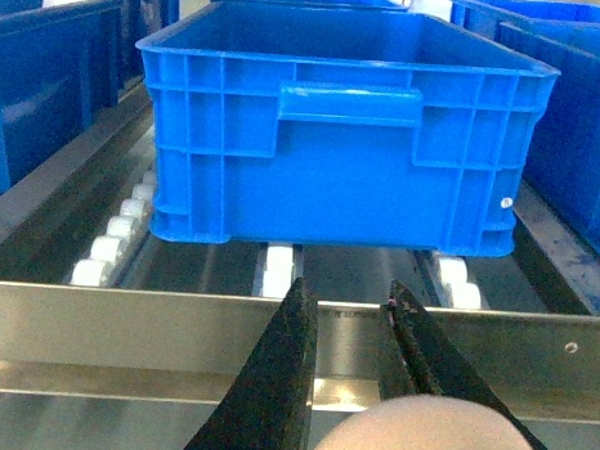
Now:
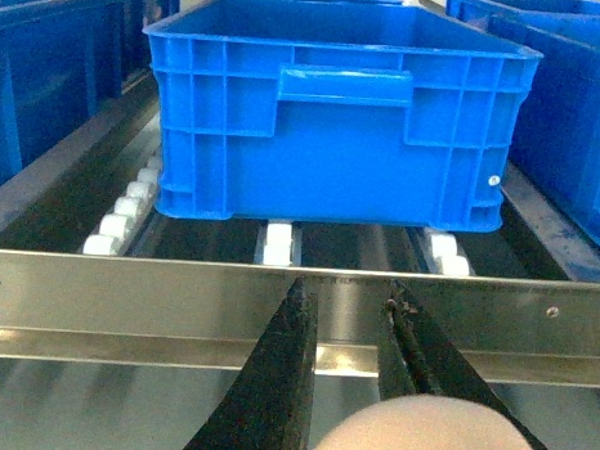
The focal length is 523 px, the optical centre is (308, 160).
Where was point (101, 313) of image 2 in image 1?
[89, 345]
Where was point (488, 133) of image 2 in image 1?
[501, 153]
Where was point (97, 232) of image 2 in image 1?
[88, 255]
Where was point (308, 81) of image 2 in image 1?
[311, 100]
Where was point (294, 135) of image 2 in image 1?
[295, 155]
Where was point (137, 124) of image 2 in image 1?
[132, 135]
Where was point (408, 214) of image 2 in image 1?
[416, 236]
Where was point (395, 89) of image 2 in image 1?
[404, 108]
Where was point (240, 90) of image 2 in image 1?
[238, 108]
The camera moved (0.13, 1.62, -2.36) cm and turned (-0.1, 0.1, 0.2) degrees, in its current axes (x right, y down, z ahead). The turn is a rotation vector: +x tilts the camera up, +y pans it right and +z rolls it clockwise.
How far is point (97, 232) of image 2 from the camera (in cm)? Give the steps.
In image 1: (88, 255)
Lens distortion: small
Corrected for the turn = (88, 255) rotated by (0.1, -0.1, -0.2) degrees = (87, 255)
Disparity in y = 255 - 232 = 23 px
Pixels from centre = 255 - 160 = 95 px
Depth = (focal length · move down - pixels from centre · move ahead) / disparity = (523 · 1.62 - 95 · (-2.36)) / 23 = (847.26 - (-224.2)) / 23 = 1071.46 / 23 = 46.6 cm
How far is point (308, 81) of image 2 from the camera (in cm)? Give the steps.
In image 1: (311, 100)
Lens distortion: small
Corrected for the turn = (311, 100) rotated by (0.1, -0.1, -0.2) degrees = (310, 99)
Disparity in y = 99 - 81 = 18 px
Pixels from centre = 99 - 160 = -61 px
Depth = (focal length · move down - pixels from centre · move ahead) / disparity = (523 · 1.62 - (-61) · (-2.36)) / 18 = (847.26 - 143.96) / 18 = 703.3 / 18 = 39.1 cm
